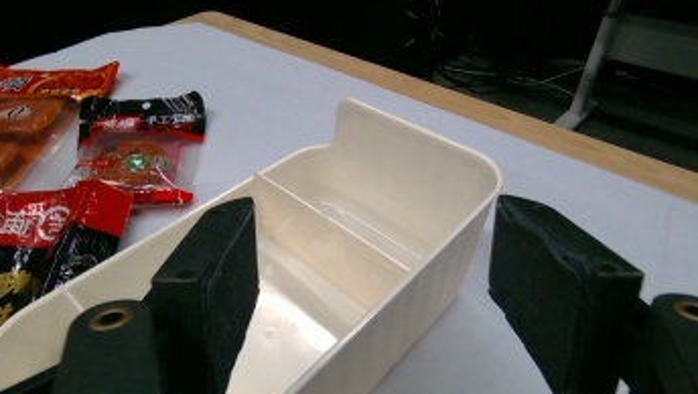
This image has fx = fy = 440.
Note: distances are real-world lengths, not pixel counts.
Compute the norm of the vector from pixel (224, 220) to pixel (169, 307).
About 2.5 centimeters apart.
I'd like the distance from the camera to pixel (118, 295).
It's 23.8 centimeters away.
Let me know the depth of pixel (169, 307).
I'd say 6.9 centimeters.
